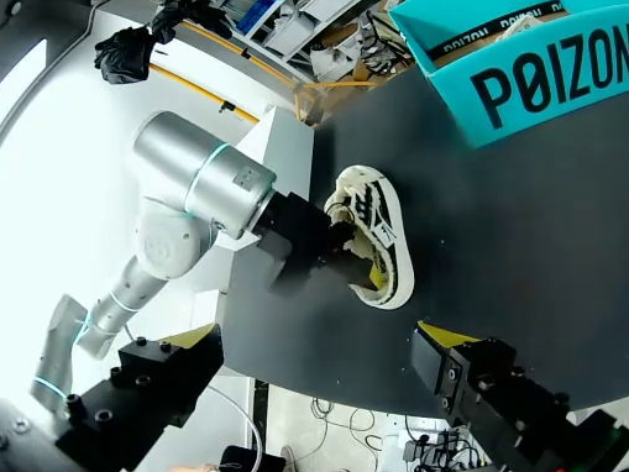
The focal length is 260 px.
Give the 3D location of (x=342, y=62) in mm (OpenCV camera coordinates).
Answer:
(260, -1633, 2046)

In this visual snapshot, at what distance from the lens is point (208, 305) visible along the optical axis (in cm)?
130.5

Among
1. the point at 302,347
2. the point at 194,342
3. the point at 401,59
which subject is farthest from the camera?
the point at 401,59

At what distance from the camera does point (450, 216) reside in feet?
1.091

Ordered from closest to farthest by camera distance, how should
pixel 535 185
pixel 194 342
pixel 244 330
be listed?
pixel 194 342 → pixel 535 185 → pixel 244 330

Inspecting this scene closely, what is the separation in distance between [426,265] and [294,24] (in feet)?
7.044

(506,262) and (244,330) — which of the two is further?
(244,330)

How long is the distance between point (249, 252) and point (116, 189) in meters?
1.238

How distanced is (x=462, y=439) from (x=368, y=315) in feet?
2.530

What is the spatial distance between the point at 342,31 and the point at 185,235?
97.07 inches

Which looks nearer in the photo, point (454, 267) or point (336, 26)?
point (454, 267)

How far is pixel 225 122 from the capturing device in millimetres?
1965

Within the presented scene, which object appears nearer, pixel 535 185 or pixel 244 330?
pixel 535 185

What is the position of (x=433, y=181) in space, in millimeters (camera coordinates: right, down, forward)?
(185, -87, 372)

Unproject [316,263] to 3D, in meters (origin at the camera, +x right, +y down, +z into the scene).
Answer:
(0.003, 0.036, 0.340)

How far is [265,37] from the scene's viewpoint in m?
2.063

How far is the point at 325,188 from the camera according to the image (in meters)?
0.583

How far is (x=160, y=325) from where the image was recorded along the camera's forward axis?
1.328 meters

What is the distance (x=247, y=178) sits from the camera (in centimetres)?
27.7

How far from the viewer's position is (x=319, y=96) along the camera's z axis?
2186mm

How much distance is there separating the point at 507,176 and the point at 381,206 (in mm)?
197

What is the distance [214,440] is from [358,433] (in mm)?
1051

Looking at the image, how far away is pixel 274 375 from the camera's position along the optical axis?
0.506 m
